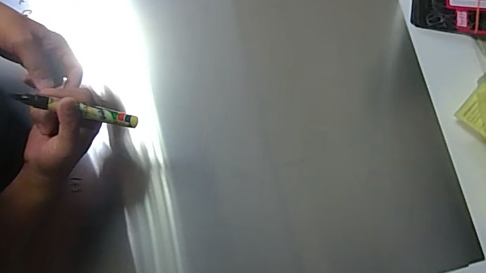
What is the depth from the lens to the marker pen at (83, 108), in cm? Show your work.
Edges: (12, 95), (138, 123)
Physical size parallel to the image plane: about 14.0 cm
Apparent size = sqrt((138 - 12)^2 + (123 - 95)^2) = 129 px
Focal length: about 380 px
Depth = focal length * physical size / apparent size = 380 * 14.0 / 129 = 41.2 cm
